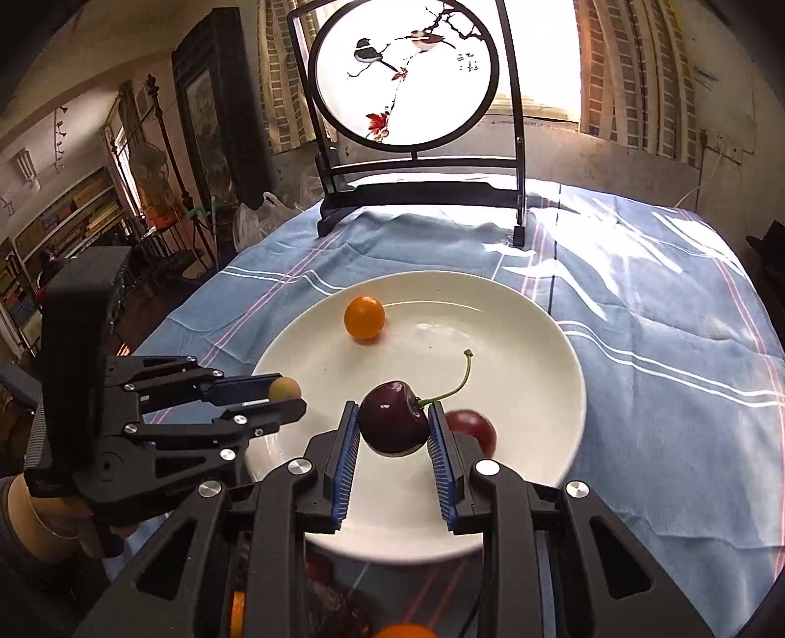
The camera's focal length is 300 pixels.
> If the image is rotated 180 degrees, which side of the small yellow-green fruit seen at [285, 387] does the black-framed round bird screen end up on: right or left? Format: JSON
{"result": "left"}
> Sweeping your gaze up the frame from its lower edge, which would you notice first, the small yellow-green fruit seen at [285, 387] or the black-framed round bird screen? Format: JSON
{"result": "the small yellow-green fruit"}
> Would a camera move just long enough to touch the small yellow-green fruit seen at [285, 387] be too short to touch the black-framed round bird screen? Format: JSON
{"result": "yes"}
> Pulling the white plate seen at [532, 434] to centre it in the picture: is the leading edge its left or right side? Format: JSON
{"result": "left"}
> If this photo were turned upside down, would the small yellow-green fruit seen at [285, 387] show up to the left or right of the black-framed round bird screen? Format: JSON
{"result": "right"}
